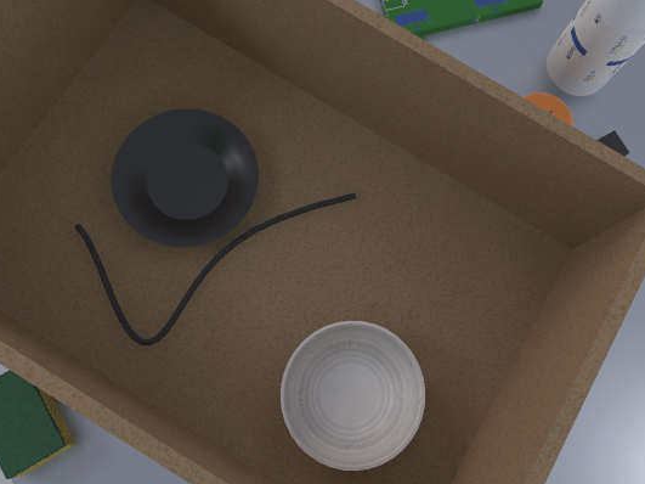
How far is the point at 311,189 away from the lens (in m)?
0.834

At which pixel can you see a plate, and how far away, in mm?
[185,178], 826 mm

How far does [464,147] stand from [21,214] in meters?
0.470

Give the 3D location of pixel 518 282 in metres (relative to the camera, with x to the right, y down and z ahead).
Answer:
(0.215, 0.045, 0.821)

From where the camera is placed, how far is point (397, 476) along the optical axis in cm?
77.3

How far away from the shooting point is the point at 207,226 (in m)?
0.808

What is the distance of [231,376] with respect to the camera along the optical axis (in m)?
0.788

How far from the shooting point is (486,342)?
31.71 inches

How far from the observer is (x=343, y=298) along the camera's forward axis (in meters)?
0.809

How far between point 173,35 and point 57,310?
33.0 centimetres

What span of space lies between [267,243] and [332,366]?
0.484 feet

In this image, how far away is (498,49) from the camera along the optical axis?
883 mm

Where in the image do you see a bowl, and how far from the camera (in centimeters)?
[352, 395], 78.4 centimeters

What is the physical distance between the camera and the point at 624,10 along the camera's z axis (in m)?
0.698

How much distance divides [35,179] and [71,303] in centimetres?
14.1

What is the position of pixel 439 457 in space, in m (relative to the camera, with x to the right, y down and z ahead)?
(0.120, 0.221, 0.778)
